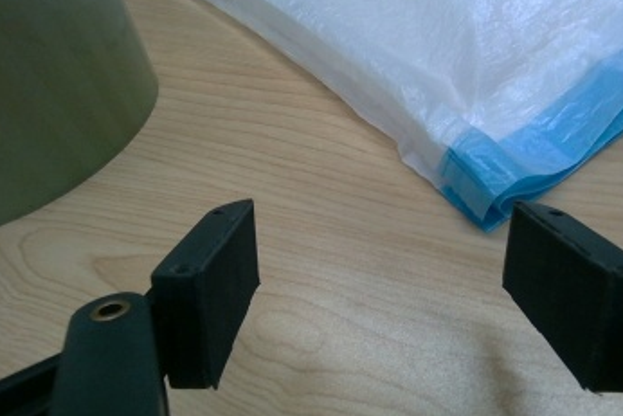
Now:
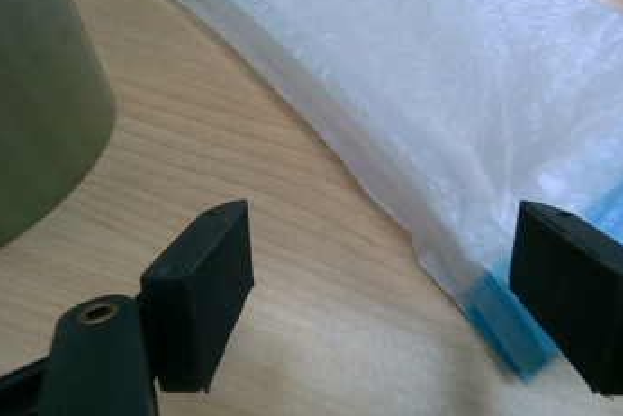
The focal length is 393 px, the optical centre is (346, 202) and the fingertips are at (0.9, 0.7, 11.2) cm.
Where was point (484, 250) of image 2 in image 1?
[447, 133]
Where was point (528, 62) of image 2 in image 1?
[500, 3]
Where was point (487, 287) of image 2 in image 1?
[450, 160]
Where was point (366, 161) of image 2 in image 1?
[358, 91]
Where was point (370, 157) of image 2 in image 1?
[360, 88]
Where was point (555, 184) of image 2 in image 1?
[519, 93]
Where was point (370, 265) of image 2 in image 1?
[362, 167]
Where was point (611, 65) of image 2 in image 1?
out of view
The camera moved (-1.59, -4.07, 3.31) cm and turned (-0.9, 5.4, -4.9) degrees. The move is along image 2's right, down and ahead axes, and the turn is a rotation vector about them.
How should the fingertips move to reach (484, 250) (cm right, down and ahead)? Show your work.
Same point in image 1: (447, 133)
Lens distortion: small
Without the rotation = (447, 133) rotated by (0.9, -5.4, 4.9) degrees = (414, 135)
Disparity in y = 135 - 250 = -115 px
Pixels from centre = 135 - 202 = -67 px
Depth = (focal length * move down - pixels from centre * move ahead) / disparity = (393 * (-4.07) - (-67) * 3.31) / (-115) = (-1599.51 - (-221.77)) / (-115) = -1377.74 / (-115) = 12.0 cm
Right of the camera = (x - centre x) * depth / focal length = (484 - 346) * 12.0 / 393 = 4.2 cm
Down from the camera = (y - centre y) * depth / focal length = (250 - 202) * 12.0 / 393 = 1.5 cm
Offset = (right, down, depth) - fingertips = (4.2, 1.5, 12.0) - (0.9, 0.7, 11.2) = (3.3, 0.8, 0.8) cm
Between the fingers? maybe
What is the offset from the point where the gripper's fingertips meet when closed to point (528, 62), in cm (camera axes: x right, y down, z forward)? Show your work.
Same point in image 1: (500, 3)
Lens distortion: small
Without the rotation = (500, 3) rotated by (0.9, -5.4, 4.9) degrees = (476, 14)
Disparity in x = 476 - 528 = -52 px
Pixels from centre = 476 - 346 = 130 px
Depth = (focal length * move right - pixels from centre * move ahead) / disparity = (393 * (-1.59) - 130 * 3.31) / (-52) = (-624.87 - 430.3) / (-52) = -1055.17 / (-52) = 20.3 cm
Right of the camera = (x - centre x) * depth / focal length = (528 - 346) * 20.3 / 393 = 9.4 cm
Down from the camera = (y - centre y) * depth / focal length = (62 - 202) * 20.3 / 393 = -7.2 cm
Offset = (right, down, depth) - fingertips = (9.4, -7.2, 20.3) - (0.9, 0.7, 11.2) = (8.5, -7.9, 9.1) cm
Between the fingers? no
